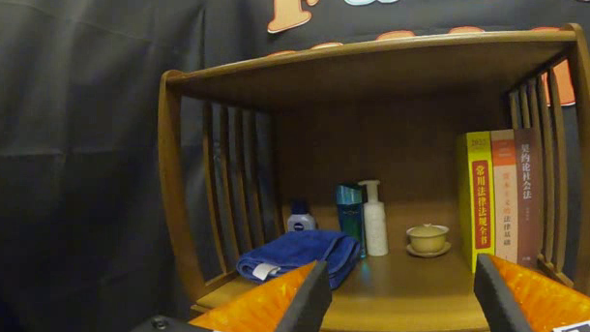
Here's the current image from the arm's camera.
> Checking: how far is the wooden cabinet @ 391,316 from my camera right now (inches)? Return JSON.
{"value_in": 16}
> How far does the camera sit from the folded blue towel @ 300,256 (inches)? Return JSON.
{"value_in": 22}
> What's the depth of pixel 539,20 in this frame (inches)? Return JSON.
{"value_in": 33}
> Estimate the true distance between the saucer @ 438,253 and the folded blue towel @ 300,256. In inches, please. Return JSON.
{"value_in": 11}
